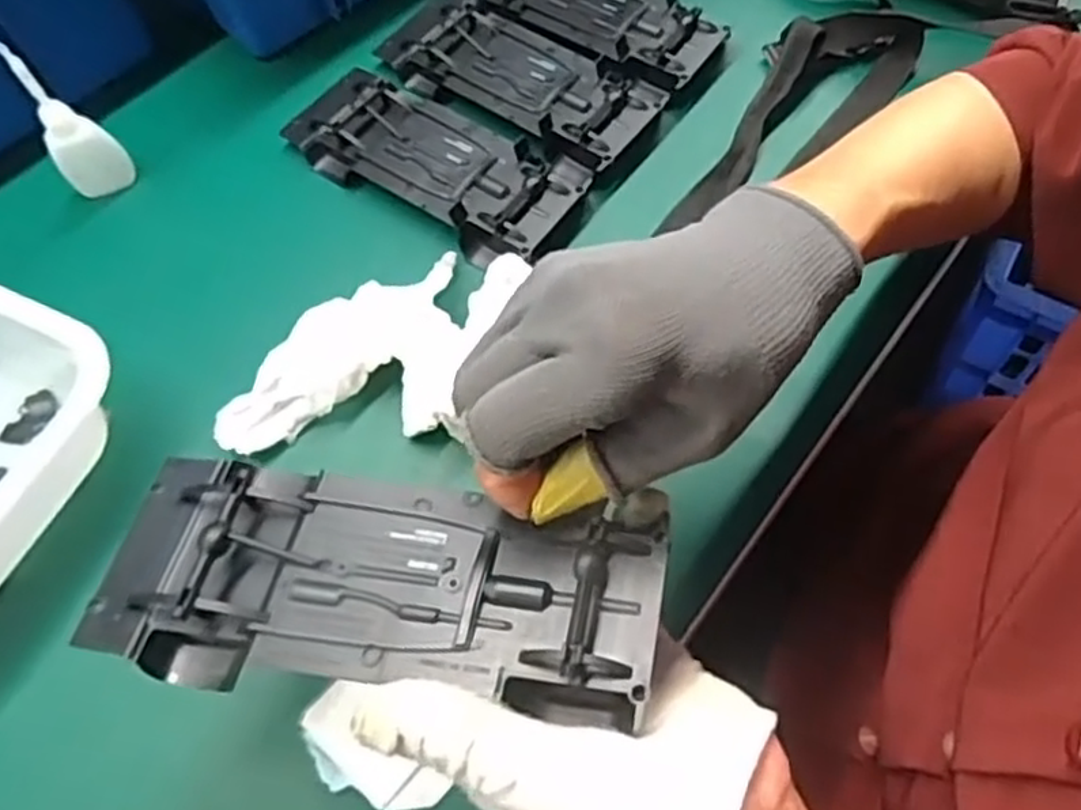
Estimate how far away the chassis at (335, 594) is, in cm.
29.2
